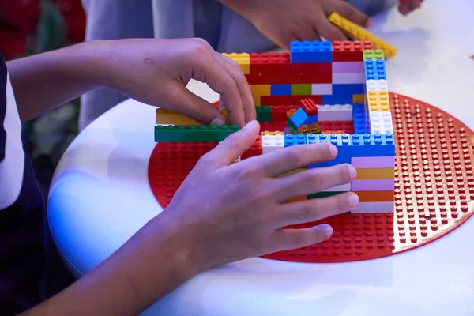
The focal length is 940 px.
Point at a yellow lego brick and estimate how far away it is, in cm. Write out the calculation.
Location: (362, 35)
Edge pixels: (329, 16), (396, 54)
Span in the image = sqrt((396 - 329)**2 + (54 - 16)**2) = 77 px
Actual span ~ 6.8 cm
Distance = focal length * actual span / span in the image = 940 * 6.8 / 77 = 83.0 cm
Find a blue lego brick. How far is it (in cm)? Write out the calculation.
Location: (372, 145)
Edge pixels: (351, 146), (394, 144)
Span in the image = sqrt((394 - 351)**2 + (146 - 144)**2) = 43 px
Actual span ~ 3.0 cm
Distance = focal length * actual span / span in the image = 940 * 3.0 / 43 = 65.6 cm
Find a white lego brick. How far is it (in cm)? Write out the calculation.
Location: (374, 207)
Edge pixels: (351, 212), (394, 206)
Span in the image = sqrt((394 - 351)**2 + (212 - 206)**2) = 43 px
Actual span ~ 3.2 cm
Distance = focal length * actual span / span in the image = 940 * 3.2 / 43 = 70.0 cm
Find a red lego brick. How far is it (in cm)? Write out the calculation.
Location: (350, 50)
Edge pixels: (332, 53), (372, 46)
Span in the image = sqrt((372 - 332)**2 + (53 - 46)**2) = 41 px
Actual span ~ 3.2 cm
Distance = focal length * actual span / span in the image = 940 * 3.2 / 41 = 73.4 cm
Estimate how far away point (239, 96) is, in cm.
72.2
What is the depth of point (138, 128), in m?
0.779
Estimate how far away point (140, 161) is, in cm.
73.8
